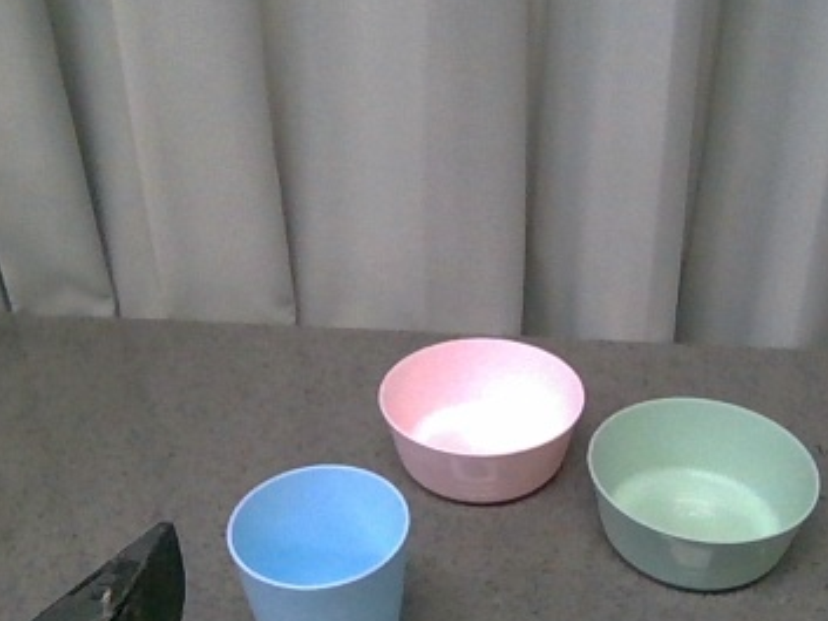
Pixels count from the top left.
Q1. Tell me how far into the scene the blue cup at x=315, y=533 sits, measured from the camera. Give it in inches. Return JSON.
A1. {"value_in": 17.0}

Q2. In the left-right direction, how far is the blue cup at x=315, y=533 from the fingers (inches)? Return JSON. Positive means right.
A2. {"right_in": -3.2}

